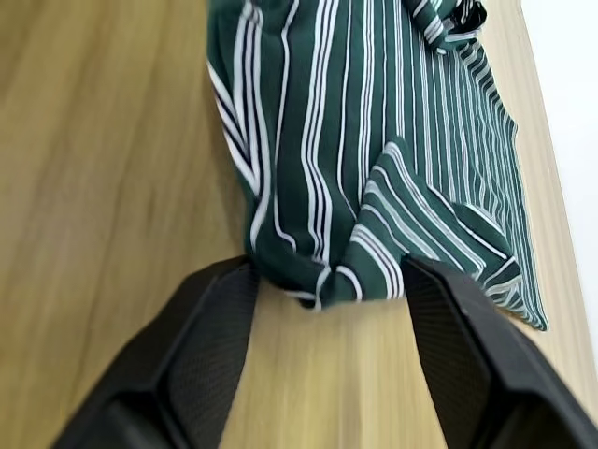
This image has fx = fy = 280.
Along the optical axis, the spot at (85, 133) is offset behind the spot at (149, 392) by 1.3 inches.
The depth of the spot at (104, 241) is 3.3 inches.
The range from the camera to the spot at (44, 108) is 3.2 inches.
